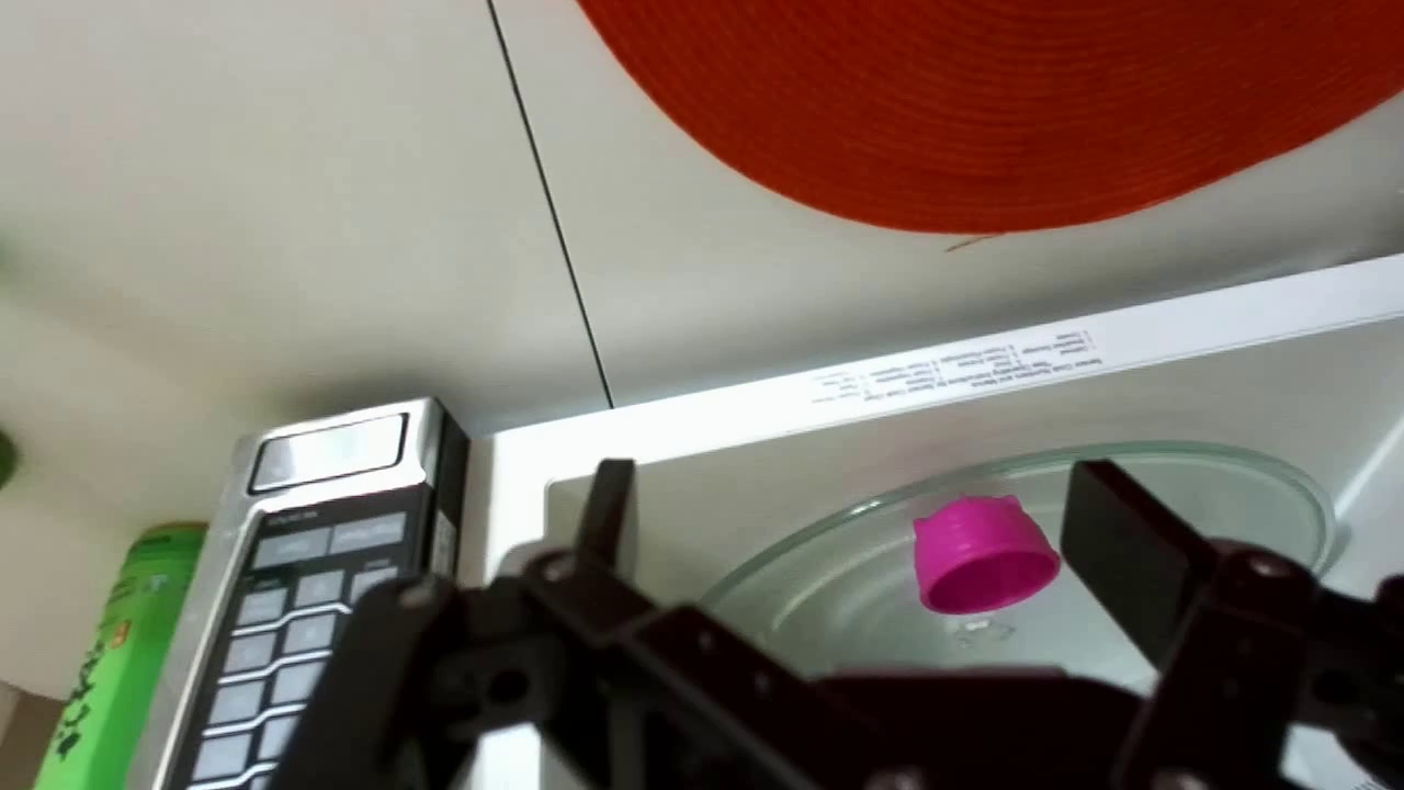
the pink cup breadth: 5.4 cm
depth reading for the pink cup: 34.2 cm
